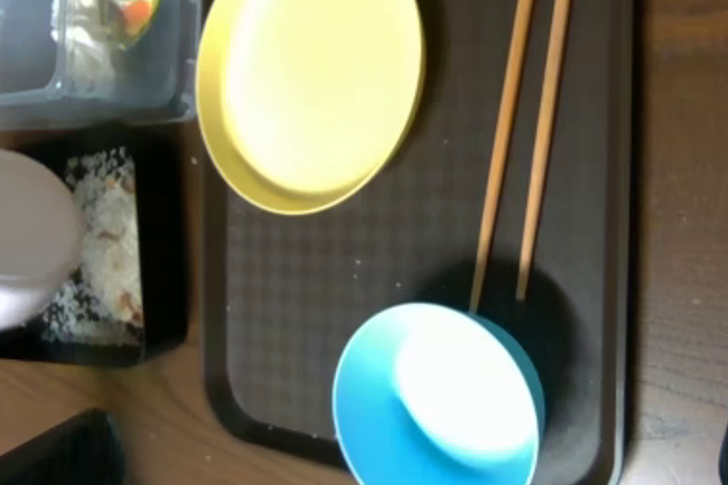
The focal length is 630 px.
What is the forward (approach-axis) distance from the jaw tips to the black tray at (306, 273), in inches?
11.6 inches

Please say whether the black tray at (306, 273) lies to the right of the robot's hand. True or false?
false

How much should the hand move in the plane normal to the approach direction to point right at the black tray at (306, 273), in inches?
2.8 inches to the left, 5.0 inches down

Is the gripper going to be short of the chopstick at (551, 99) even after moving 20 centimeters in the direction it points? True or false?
true

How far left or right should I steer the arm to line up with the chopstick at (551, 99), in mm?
72 millimeters to the right

